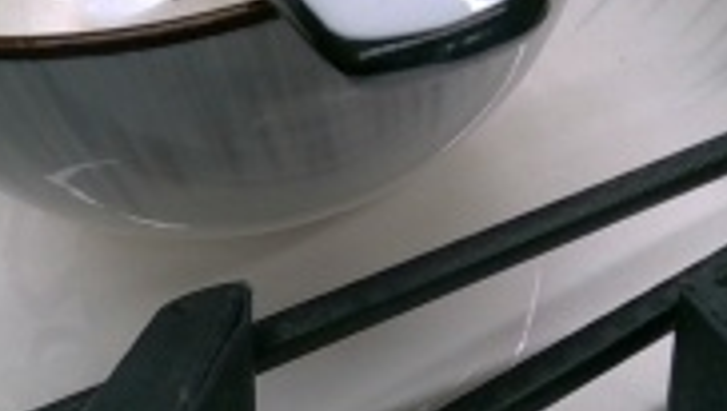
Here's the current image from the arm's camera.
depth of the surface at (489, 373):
5.2 inches
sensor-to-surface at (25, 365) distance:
5.6 inches
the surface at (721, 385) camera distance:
3.2 inches
